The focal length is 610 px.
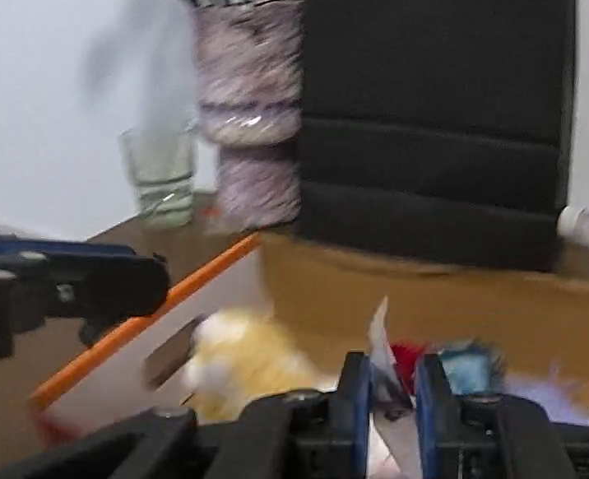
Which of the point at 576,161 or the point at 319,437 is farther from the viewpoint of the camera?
the point at 576,161

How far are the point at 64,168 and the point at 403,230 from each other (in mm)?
702

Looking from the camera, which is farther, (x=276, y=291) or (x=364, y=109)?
(x=364, y=109)

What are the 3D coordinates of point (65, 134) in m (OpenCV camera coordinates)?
(-0.405, -0.178, 1.008)

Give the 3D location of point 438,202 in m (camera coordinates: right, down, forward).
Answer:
(0.132, -0.034, 0.551)

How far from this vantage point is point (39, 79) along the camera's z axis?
3.289 ft

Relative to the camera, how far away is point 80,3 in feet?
2.916

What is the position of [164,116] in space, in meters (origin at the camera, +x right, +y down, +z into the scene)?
(-0.191, -0.175, 0.864)

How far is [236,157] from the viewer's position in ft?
2.187

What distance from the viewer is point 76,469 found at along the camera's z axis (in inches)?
3.10

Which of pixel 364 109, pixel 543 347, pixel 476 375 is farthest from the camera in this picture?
pixel 364 109

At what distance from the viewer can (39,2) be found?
942mm

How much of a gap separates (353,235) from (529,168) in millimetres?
190

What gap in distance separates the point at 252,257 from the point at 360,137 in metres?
0.181

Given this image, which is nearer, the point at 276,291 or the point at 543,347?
the point at 543,347

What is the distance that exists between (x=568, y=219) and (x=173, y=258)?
0.402 meters

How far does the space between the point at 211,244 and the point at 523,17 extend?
0.388 metres

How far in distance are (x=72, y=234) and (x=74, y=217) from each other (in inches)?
1.45

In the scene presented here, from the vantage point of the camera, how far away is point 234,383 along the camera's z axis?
10.85 inches

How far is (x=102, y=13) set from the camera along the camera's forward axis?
86.9cm

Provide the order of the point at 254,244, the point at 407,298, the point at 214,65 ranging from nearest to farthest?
the point at 407,298, the point at 254,244, the point at 214,65

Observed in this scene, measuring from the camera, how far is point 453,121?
52.0cm

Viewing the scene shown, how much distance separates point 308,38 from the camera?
0.565 metres
